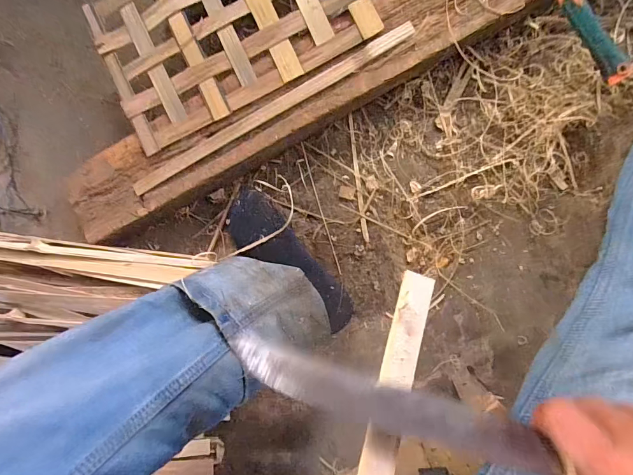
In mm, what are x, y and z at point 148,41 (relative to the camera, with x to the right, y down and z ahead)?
(-225, -263, 496)

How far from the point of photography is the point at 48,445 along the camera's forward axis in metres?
0.24

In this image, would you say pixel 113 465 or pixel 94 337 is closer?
pixel 113 465

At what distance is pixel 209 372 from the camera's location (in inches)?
12.79

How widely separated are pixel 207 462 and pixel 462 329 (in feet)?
1.26

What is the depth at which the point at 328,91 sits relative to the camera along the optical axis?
478 millimetres

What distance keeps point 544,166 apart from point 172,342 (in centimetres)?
48.2

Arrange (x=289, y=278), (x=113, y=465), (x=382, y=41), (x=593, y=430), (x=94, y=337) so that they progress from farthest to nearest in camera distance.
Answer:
(x=382, y=41), (x=289, y=278), (x=94, y=337), (x=113, y=465), (x=593, y=430)

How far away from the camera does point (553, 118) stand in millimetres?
463

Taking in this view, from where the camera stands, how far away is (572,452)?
0.20 metres

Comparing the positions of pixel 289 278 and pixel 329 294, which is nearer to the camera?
pixel 289 278

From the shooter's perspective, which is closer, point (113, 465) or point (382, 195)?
point (113, 465)

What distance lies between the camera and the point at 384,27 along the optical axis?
0.46 metres

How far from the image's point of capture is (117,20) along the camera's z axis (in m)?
0.50

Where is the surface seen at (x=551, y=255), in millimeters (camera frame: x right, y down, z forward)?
(302, 23, 477)

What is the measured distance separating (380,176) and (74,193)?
1.412 feet

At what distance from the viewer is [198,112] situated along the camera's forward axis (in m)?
0.50

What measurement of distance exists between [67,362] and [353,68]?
0.44 metres

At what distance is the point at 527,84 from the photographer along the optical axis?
480 millimetres

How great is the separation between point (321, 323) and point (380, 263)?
12.7cm

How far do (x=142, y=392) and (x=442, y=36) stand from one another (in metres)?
0.50

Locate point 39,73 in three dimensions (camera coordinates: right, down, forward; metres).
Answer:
(-0.447, -0.265, 0.598)

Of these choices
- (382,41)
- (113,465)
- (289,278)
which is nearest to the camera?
(113,465)
